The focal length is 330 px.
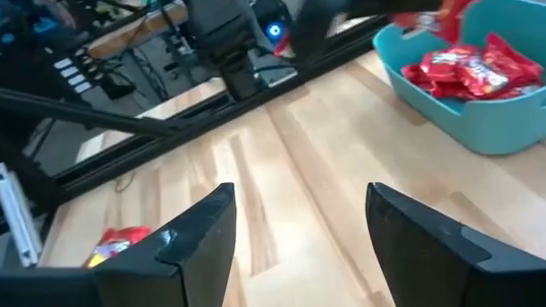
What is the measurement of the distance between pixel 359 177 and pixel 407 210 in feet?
0.910

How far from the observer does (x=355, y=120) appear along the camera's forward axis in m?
0.424

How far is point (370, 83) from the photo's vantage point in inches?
18.43

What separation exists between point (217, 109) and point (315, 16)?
0.345 meters

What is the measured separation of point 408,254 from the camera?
0.081 metres

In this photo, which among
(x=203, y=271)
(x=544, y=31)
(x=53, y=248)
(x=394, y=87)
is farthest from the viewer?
(x=53, y=248)

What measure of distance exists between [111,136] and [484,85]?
2.055ft

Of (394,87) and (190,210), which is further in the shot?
(394,87)

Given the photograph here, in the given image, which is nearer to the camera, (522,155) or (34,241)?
(522,155)

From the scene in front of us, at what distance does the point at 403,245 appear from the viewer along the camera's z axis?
0.083m

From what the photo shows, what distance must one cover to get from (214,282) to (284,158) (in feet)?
1.137

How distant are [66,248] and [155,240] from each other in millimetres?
476

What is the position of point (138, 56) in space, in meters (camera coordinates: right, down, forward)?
(-0.643, -0.464, 1.577)

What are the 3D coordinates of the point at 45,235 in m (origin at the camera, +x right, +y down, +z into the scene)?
(-0.334, 0.120, 0.492)

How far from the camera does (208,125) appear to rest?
1.751 ft

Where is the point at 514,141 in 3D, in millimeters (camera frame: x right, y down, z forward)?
(216, -10, 290)

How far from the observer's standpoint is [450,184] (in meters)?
0.308

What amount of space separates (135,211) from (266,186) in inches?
7.59

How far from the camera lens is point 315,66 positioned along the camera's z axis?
1.740 feet

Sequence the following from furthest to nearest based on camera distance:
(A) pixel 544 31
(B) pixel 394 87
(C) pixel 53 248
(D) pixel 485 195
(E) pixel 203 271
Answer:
(C) pixel 53 248, (B) pixel 394 87, (A) pixel 544 31, (D) pixel 485 195, (E) pixel 203 271

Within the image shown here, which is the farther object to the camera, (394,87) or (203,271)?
(394,87)

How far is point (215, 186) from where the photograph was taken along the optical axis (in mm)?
434

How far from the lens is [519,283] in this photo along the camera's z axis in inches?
1.98
